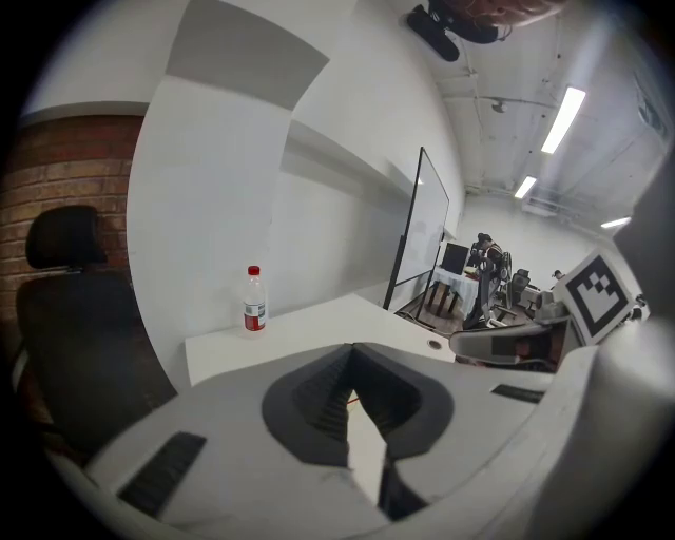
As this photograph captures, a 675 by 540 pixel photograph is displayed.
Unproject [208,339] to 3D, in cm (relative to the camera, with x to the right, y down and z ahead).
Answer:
(-37.9, 20.3, 35.0)

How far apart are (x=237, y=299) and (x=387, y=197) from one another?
1091mm

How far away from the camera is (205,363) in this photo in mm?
279

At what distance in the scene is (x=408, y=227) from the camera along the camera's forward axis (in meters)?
0.814

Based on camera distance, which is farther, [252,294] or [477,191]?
[477,191]

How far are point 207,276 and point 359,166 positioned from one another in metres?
0.799

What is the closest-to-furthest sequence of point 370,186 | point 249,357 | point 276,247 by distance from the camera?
point 249,357
point 276,247
point 370,186

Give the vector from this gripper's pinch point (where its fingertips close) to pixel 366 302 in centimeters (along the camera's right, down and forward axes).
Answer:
(11.7, 12.3, 68.7)

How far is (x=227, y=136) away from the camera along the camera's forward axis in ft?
0.887

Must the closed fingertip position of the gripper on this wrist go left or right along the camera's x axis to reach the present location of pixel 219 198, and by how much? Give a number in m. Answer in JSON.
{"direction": "left", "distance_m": 0.308}

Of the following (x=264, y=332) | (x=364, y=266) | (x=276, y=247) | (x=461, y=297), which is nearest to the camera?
(x=264, y=332)

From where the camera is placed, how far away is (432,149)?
4.107 ft

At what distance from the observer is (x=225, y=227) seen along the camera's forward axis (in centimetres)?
34.6

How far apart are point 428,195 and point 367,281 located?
2.446ft

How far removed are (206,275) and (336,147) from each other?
66.5 cm

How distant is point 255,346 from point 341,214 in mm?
698

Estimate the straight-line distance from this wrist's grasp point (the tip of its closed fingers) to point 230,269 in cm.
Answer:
42.0

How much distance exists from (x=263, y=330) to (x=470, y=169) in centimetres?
401.1

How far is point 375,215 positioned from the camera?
3.382 ft

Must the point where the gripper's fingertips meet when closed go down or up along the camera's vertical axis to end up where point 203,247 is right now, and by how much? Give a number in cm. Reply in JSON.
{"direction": "up", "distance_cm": 10.4}

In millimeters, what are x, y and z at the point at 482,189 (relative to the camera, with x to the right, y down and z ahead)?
(3253, -1821, 2742)

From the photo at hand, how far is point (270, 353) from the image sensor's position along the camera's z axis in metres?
0.376

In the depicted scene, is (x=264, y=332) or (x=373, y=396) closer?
(x=373, y=396)

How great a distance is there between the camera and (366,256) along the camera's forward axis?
1.084 metres

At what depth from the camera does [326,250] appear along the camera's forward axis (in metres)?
0.810

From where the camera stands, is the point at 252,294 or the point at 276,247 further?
the point at 276,247

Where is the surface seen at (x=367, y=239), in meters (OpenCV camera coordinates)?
(0.170, -0.185, 1.039)
